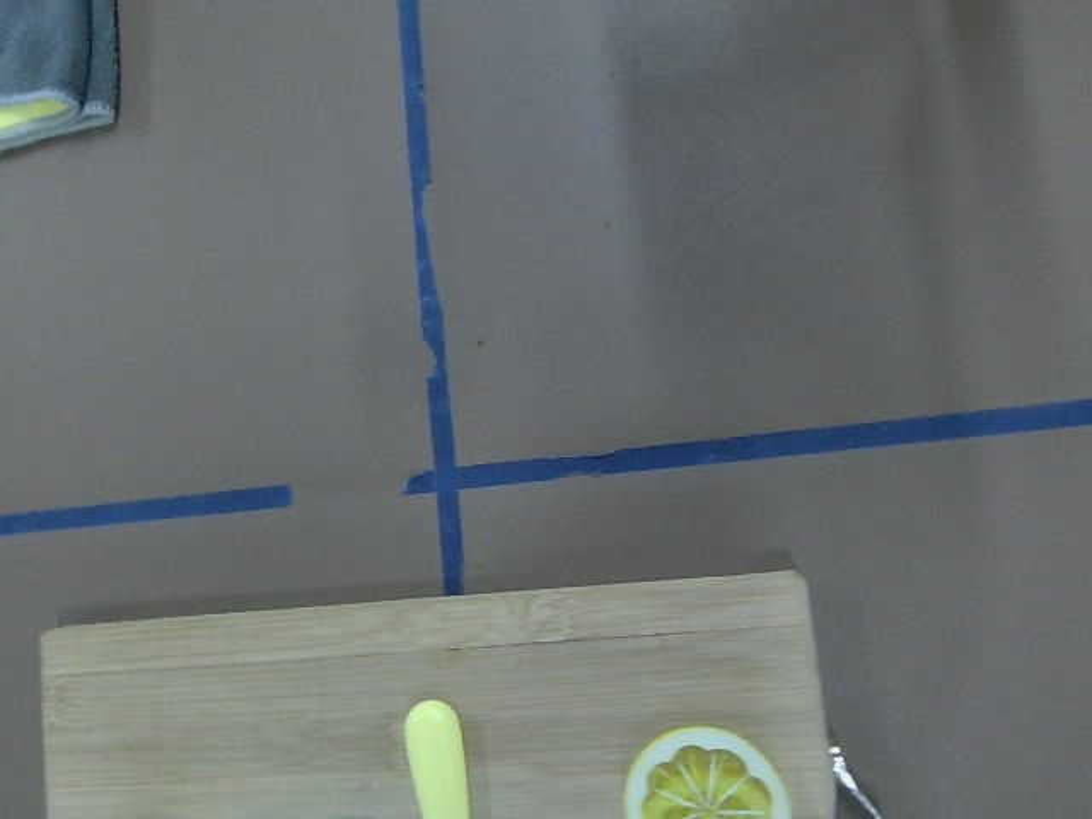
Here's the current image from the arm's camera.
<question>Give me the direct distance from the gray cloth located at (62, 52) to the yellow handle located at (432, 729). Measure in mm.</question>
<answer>The real-world distance between the gray cloth located at (62, 52) and the yellow handle located at (432, 729) is approximately 355 millimetres.</answer>
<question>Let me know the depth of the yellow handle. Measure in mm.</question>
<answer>The yellow handle sits 309 millimetres from the camera.</answer>
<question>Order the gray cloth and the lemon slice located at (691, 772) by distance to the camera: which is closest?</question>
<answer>Between the gray cloth and the lemon slice located at (691, 772), the one that comes first in depth is the lemon slice.</answer>
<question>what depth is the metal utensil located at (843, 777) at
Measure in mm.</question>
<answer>From the viewpoint of this photo, the metal utensil located at (843, 777) is 293 millimetres away.</answer>
